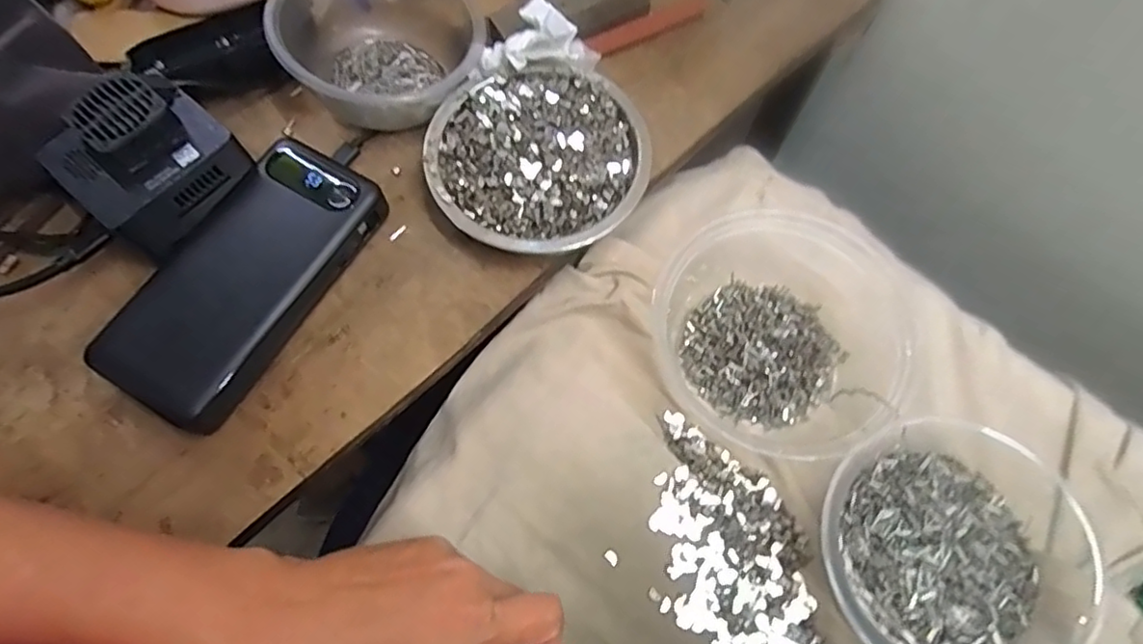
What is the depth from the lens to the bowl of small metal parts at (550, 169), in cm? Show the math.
Opposite edges: (422, 156), (652, 156)
Real size across the view ≈ 13.3 cm
Size in the image = 652 - 422 = 230 px
Focal length ≈ 610 px
Depth = focal length · real size / size in the image = 610 · 13.3 / 230 = 35.3 cm
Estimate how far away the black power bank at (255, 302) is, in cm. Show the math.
Opposite edges: (335, 161), (138, 402)
Real size across the view ≈ 16.6 cm
Size in the image = √((335 - 138)² + (402 - 161)²) = 311 px
Depth = focal length · real size / size in the image = 610 · 16.6 / 311 = 32.6 cm
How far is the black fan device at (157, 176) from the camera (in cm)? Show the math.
Opposite edges: (78, 96), (208, 214)
Real size across the view ≈ 9.2 cm
Size in the image = √((208 - 78)² + (214 - 96)²) = 176 px
Depth = focal length · real size / size in the image = 610 · 9.2 / 176 = 31.9 cm
